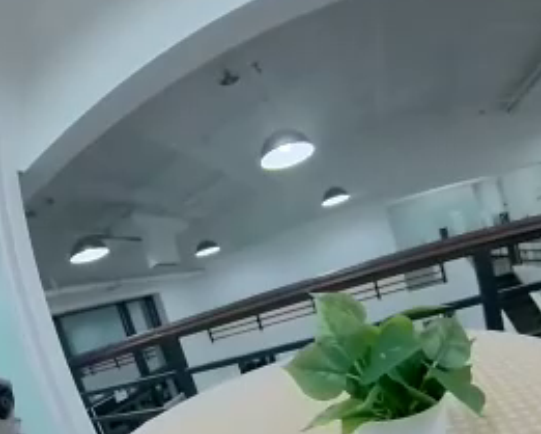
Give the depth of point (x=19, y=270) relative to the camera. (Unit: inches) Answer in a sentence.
Point (x=19, y=270) appears at a camera distance of 58.2in.
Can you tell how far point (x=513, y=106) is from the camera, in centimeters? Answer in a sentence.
Point (x=513, y=106) has a depth from the camera of 434.8cm.
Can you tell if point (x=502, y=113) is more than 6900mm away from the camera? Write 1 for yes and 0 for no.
0
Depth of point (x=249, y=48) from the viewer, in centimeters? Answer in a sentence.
In camera coordinates, point (x=249, y=48) has a depth of 301.0cm.
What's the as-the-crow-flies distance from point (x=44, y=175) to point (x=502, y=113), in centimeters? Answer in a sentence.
The distance separating point (x=44, y=175) and point (x=502, y=113) is roughly 580.6cm.
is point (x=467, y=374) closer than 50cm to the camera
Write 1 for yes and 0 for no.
1
